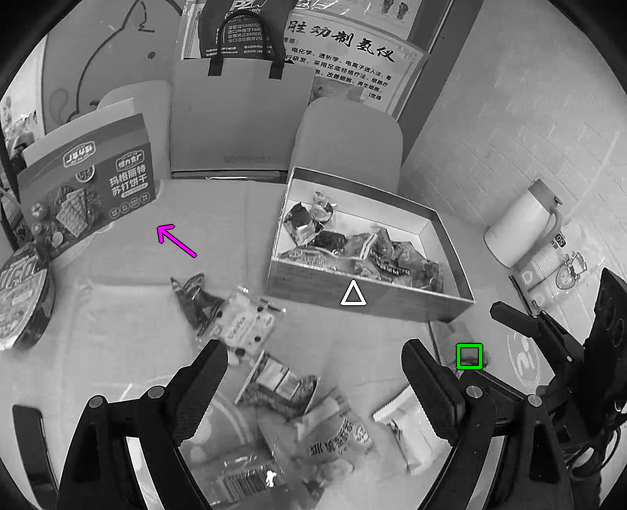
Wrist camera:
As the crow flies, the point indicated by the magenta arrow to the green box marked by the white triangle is 29.3 centimetres.
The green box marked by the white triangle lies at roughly 27.3 centimetres from the camera.
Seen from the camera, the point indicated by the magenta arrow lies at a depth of 30.3 centimetres.
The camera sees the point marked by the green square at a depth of 27.7 centimetres.
